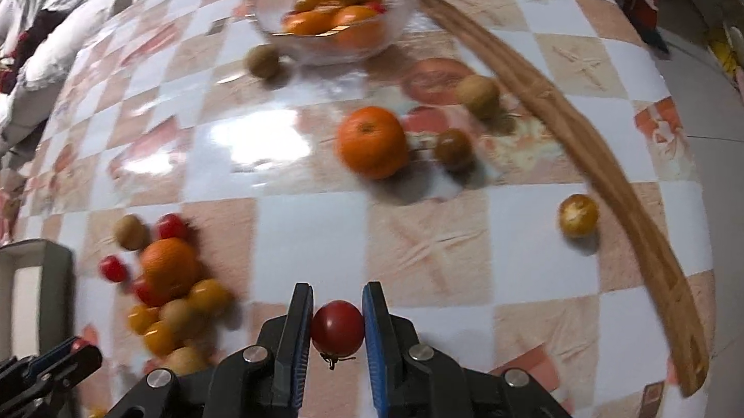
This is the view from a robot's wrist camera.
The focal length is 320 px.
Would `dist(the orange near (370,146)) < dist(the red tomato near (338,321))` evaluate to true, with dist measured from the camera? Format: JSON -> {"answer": "no"}
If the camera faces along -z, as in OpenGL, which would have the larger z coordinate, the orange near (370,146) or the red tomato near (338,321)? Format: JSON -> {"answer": "the red tomato"}
